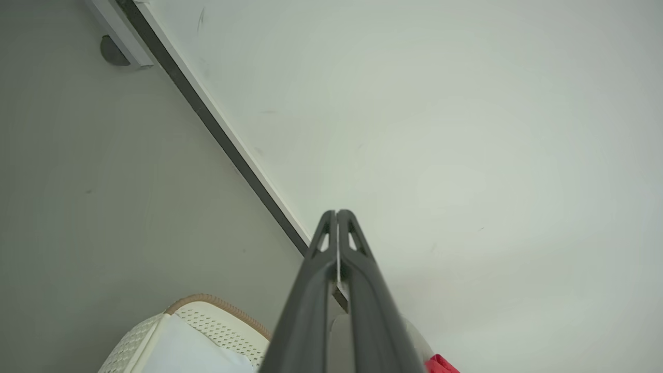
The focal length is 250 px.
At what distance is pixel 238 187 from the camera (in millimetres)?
775

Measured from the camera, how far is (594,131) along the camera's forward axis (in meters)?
0.589

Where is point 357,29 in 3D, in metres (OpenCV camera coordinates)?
(0.058, -0.385, 0.566)

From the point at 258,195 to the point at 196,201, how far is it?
0.749 feet

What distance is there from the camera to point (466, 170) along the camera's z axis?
693 millimetres

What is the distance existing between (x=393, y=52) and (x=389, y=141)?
0.703 feet

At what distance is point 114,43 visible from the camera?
1.651 feet

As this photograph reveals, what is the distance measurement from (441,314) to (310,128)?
88.0 cm

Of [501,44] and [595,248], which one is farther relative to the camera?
[595,248]

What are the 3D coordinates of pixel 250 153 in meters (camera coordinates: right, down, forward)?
(-0.246, -0.136, 0.765)

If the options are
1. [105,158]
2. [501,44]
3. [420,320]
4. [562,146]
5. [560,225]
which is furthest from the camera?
[420,320]

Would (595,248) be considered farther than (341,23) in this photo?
Yes

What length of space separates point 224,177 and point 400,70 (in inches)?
21.86

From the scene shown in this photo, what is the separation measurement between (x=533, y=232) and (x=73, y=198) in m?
1.121

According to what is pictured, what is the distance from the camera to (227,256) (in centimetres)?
64.8

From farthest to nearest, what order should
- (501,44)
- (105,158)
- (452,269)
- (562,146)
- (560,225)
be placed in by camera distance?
(452,269) → (560,225) → (562,146) → (501,44) → (105,158)

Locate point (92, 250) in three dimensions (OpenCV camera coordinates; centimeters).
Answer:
(-40.4, 8.9, 40.6)

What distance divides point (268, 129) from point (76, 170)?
42.5 cm

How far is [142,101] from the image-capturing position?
1.900ft

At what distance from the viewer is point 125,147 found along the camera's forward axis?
1.685 ft

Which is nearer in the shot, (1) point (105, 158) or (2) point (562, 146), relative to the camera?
(1) point (105, 158)

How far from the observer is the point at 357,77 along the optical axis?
61.6 centimetres

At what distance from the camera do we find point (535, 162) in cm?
65.2
